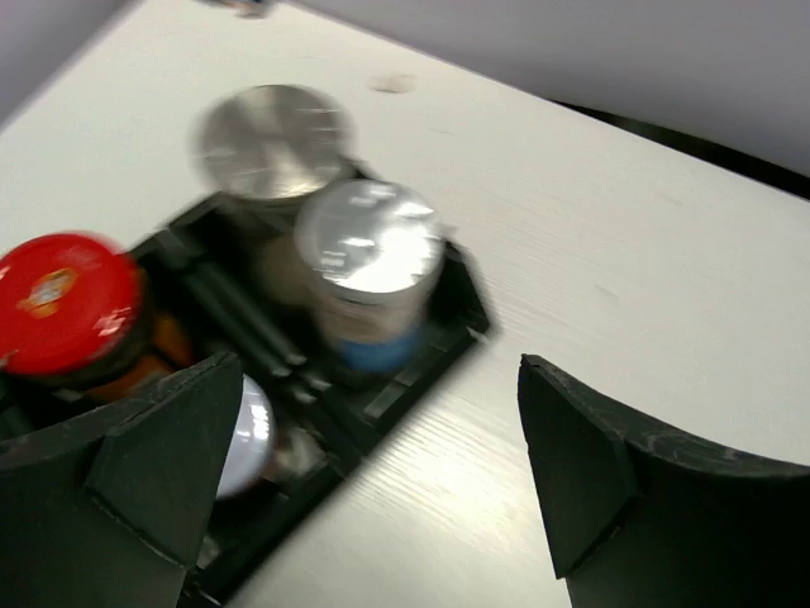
Could you estimate how far the red-lidded jar located at (82, 328) is from the fingertips of the gripper?

Roughly 13.0 cm.

How far does the hand have to reach forward to get level with the white-capped jar located at (370, 240)?

About 7.0 cm along the axis.

